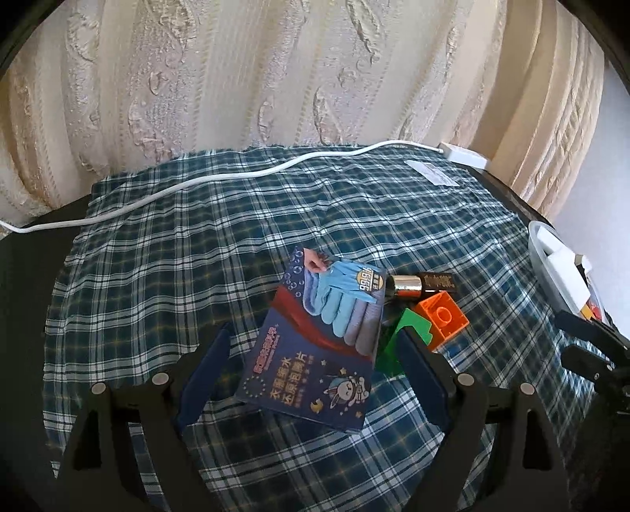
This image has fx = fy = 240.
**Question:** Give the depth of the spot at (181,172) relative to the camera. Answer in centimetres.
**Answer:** 25.6 centimetres

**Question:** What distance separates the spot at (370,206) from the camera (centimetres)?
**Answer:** 24.8 centimetres

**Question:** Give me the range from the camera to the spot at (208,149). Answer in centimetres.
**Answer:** 28.5 centimetres

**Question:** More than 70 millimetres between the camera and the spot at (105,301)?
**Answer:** yes

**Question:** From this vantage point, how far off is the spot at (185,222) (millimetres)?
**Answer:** 201 millimetres

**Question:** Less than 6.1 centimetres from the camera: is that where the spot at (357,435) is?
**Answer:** no

